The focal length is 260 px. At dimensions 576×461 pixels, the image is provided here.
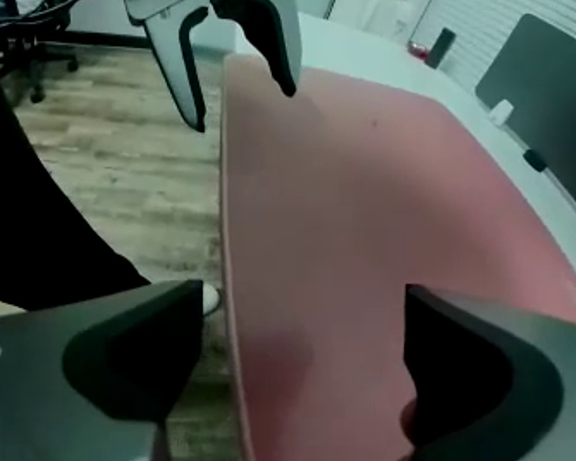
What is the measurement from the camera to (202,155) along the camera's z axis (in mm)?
1178

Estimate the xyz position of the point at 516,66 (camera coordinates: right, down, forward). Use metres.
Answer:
(0.496, -0.320, 0.363)

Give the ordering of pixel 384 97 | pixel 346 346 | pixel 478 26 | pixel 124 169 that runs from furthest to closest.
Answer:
pixel 124 169, pixel 478 26, pixel 384 97, pixel 346 346

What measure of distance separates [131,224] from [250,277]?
3.163ft

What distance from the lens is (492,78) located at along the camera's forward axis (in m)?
0.43

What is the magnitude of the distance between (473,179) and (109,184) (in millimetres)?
1195

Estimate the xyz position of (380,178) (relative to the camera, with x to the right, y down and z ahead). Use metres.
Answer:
(0.083, -0.045, 0.220)

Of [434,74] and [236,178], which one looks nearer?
[236,178]

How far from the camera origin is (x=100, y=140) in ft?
3.43

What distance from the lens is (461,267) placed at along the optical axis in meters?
0.19

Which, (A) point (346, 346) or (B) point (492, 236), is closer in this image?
(A) point (346, 346)

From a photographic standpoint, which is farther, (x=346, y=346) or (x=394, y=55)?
(x=394, y=55)

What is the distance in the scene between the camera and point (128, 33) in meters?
1.34

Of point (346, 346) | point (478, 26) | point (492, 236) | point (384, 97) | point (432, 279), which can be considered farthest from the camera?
point (478, 26)

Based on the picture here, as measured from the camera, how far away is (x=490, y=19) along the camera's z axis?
40.2cm

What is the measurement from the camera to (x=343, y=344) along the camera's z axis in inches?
5.38

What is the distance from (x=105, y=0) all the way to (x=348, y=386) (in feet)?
7.30

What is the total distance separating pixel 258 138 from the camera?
8.16 inches

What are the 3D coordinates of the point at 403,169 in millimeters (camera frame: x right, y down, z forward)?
(114, -57, 237)

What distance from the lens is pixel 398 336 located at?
146mm

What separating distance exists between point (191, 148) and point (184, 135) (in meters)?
0.11

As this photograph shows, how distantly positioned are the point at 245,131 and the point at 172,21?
10.3 centimetres

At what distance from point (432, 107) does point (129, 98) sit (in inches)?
60.31
